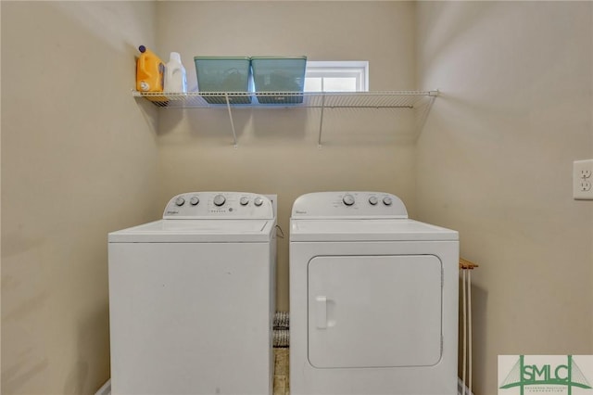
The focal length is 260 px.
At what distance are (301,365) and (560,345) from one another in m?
0.93

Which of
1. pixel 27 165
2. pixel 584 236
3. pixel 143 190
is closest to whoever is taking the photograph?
pixel 584 236

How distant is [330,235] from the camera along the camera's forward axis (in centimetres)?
107

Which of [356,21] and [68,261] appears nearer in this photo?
[68,261]

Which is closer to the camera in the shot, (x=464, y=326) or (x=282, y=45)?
(x=464, y=326)

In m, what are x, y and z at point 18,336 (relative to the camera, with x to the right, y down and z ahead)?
(-1.02, 0.51, 0.96)

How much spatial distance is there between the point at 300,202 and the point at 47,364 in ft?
4.60

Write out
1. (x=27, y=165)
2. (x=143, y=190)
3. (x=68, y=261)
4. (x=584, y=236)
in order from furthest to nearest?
(x=143, y=190), (x=68, y=261), (x=27, y=165), (x=584, y=236)

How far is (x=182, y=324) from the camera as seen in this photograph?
1.04 m

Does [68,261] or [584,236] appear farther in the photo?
[68,261]

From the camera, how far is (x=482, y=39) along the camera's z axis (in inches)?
49.2

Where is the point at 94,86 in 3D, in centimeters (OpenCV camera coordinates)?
(-103, -56, 133)

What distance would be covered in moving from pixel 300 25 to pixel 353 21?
1.32 feet

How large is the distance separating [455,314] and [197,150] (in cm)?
189

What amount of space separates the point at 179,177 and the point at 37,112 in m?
0.99

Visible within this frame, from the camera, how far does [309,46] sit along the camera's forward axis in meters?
1.98

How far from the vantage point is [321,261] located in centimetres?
107

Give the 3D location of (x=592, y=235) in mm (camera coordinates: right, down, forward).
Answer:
(894, 116, 790)

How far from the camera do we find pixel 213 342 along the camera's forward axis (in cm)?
105

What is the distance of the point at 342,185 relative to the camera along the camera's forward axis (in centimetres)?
201

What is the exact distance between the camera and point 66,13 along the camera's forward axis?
1163mm

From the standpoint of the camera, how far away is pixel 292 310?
3.53 ft

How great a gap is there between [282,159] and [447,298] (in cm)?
137
